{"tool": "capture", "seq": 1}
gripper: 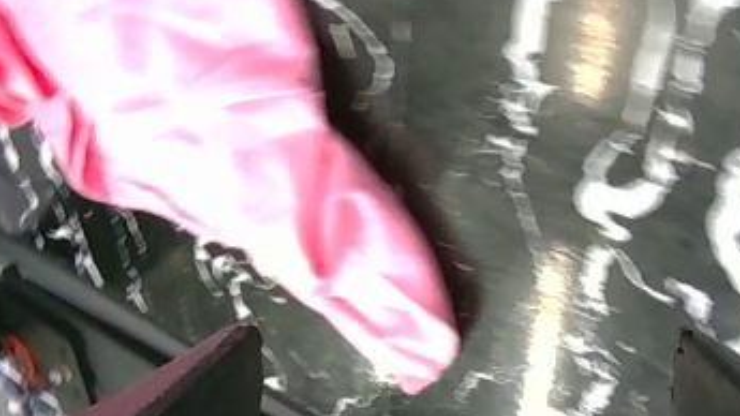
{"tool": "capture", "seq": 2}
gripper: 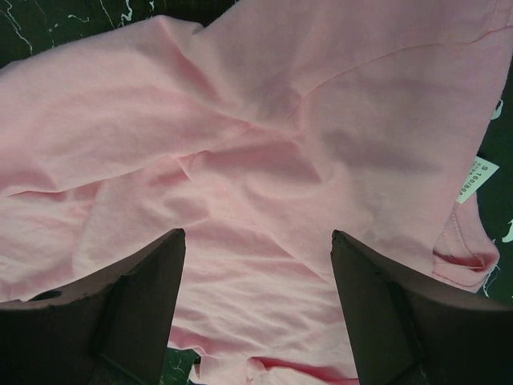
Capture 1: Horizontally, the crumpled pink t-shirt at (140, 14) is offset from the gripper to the left.
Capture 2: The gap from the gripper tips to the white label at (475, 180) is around fifteen centimetres.
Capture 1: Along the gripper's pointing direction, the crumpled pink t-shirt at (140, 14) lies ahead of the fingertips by fifteen centimetres.
